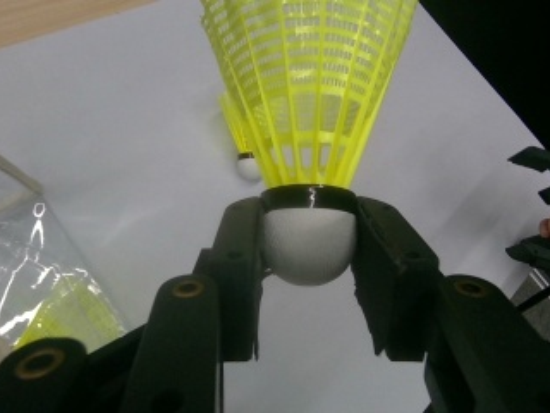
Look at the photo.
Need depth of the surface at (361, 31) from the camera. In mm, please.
approximately 77 mm

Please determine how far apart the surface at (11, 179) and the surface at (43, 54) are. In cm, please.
approximately 13.4 cm

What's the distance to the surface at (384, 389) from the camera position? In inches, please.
approximately 13.5 in

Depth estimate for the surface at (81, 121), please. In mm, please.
approximately 337 mm

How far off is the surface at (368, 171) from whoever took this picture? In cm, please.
approximately 41.9 cm

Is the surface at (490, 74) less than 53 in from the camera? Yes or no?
yes

